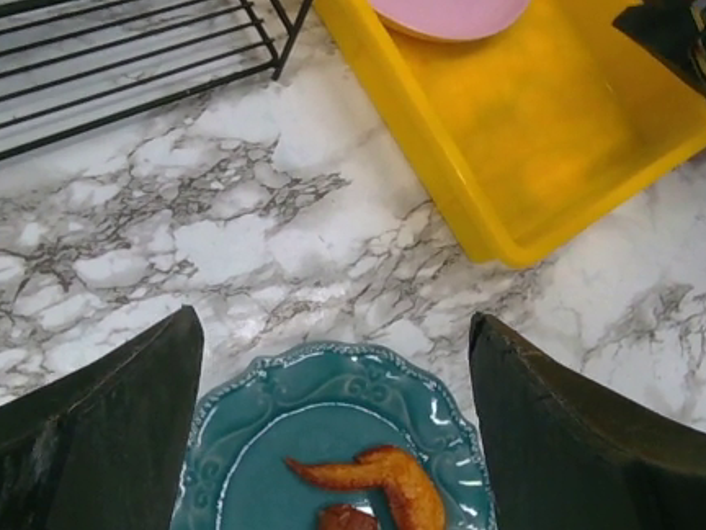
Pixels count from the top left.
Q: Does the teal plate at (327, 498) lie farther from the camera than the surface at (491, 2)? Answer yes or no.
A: no
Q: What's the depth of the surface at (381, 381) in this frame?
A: 0.397 m
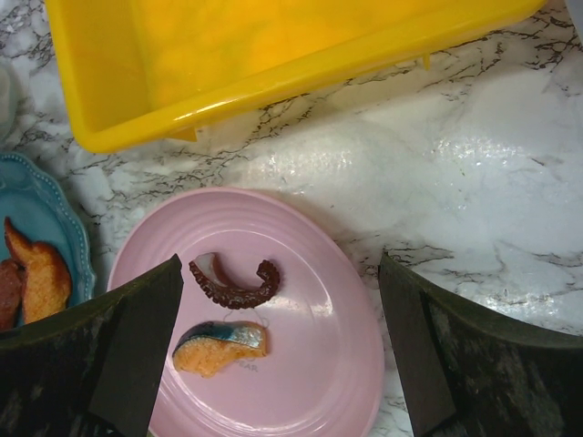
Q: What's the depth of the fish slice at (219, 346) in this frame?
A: 0.245 m
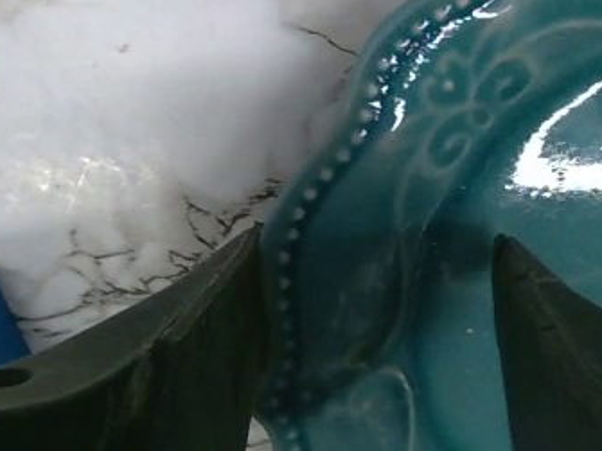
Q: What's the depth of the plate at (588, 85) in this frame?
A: 0.135 m
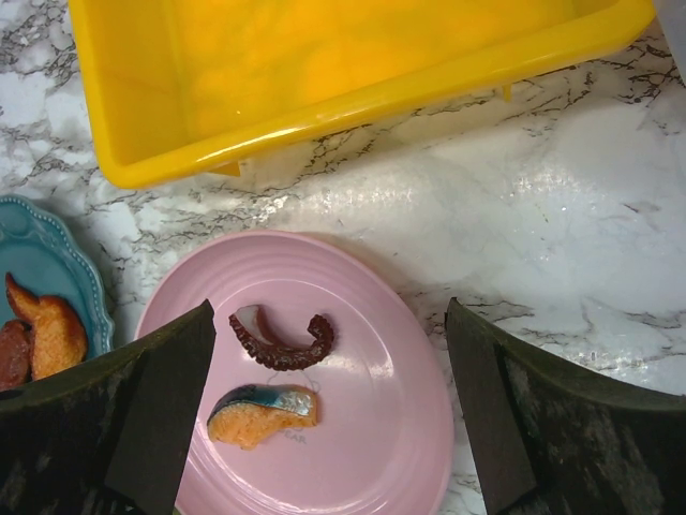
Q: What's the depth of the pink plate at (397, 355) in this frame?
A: 0.233 m
